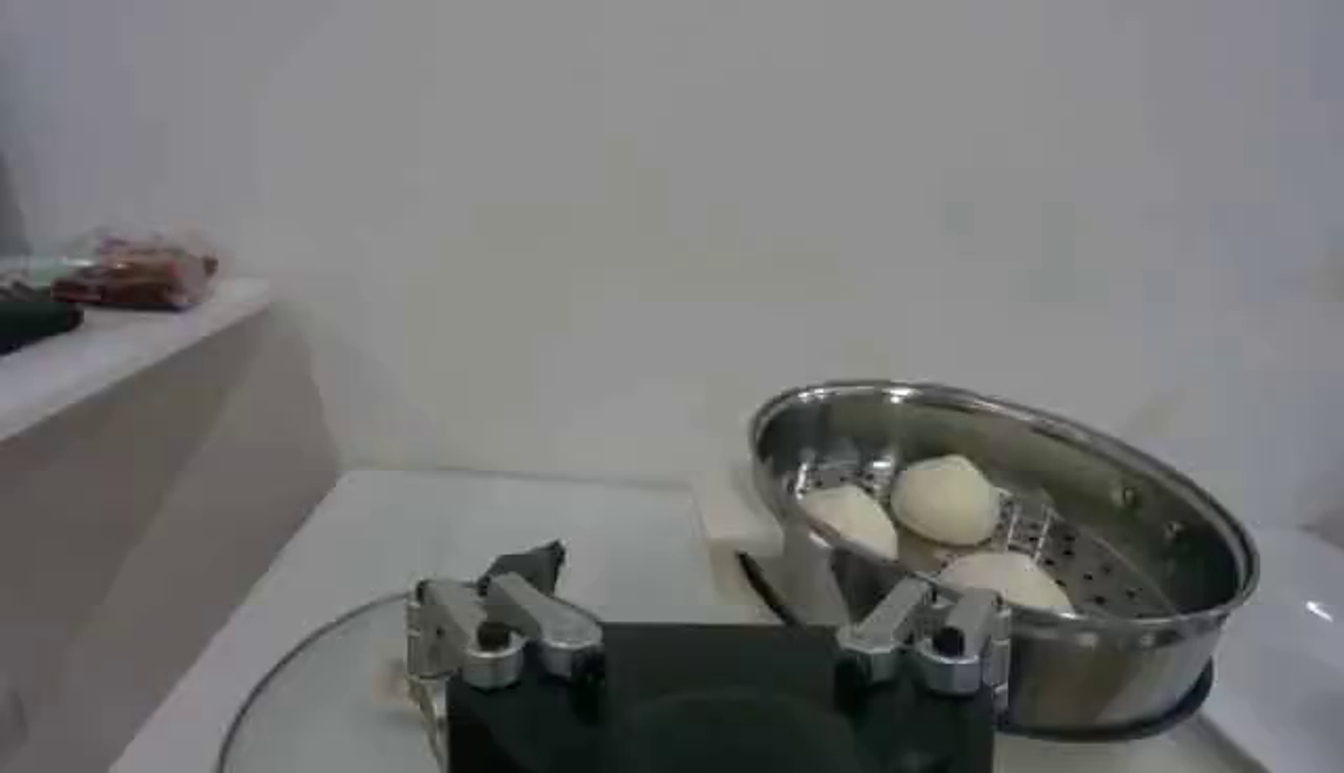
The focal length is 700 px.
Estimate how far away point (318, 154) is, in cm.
66.0
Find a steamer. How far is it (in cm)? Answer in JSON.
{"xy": [1135, 629], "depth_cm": 30.6}
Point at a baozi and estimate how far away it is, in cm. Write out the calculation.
Position in the image: (946, 498)
Endpoints: (923, 536), (971, 465)
Apparent span = sqrt((971 - 923)^2 + (536 - 465)^2) = 86 px
Physical span ≈ 6.1 cm
Depth = focal length * physical span / apparent span = 700 * 6.1 / 86 = 49.7 cm
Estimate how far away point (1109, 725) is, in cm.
33.0
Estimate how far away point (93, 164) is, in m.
0.66
